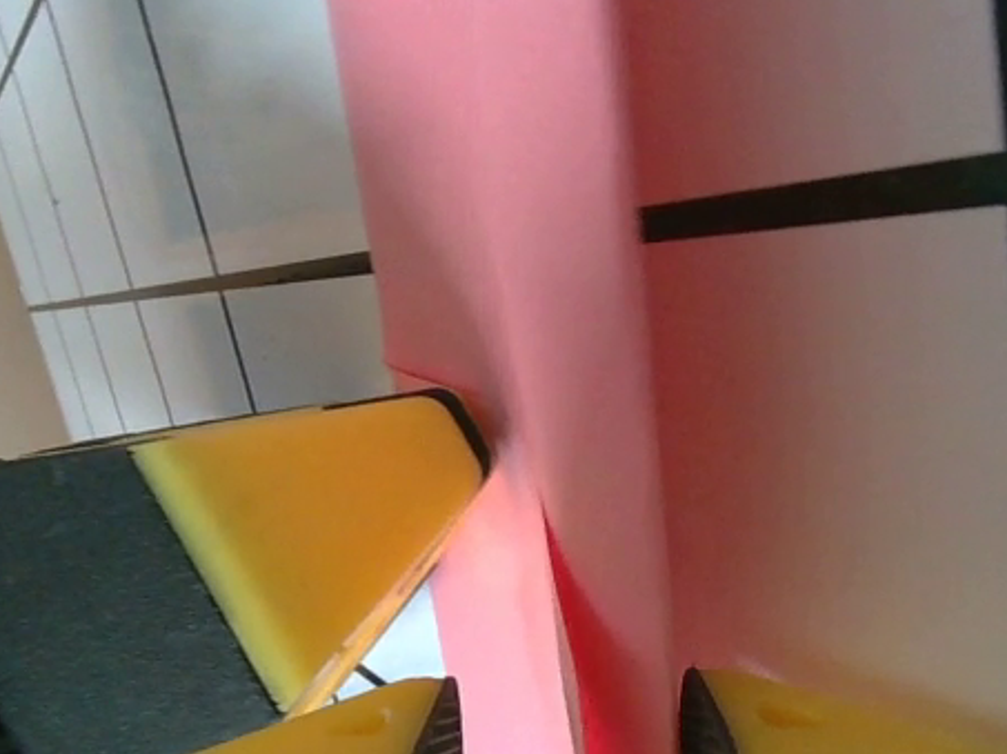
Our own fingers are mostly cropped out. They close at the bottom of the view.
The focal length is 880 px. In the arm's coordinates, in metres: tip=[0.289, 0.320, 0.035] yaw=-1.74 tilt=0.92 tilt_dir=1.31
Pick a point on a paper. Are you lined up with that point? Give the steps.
Paper: pixel (485, 139)
Spot straight below the gripper: (721, 632)
Gap right in the image ≈ -0.037 m
Gap up in the image ≈ 0.056 m
Image right, in the arm's axes = (cos(yaw), sin(yaw)) = (cos(-1.74), sin(-1.74)) = (-0.168, -0.986)
Image up, in the arm's axes = (-sin(yaw), cos(yaw)) = (0.986, -0.168)
Move = gap right × image right + gap up × image up = -0.037 × (-0.168, -0.986) + 0.056 × (0.986, -0.168) = (0.061, 0.027) m
Target = tip + move = (0.289, 0.320) + (0.061, 0.027) = (0.350, 0.347) m
Length of the move = √(0.061² + 0.027²) = 0.067 m
Lined up (within 0.02 m)? 0.067 ≥ 0.02, so no
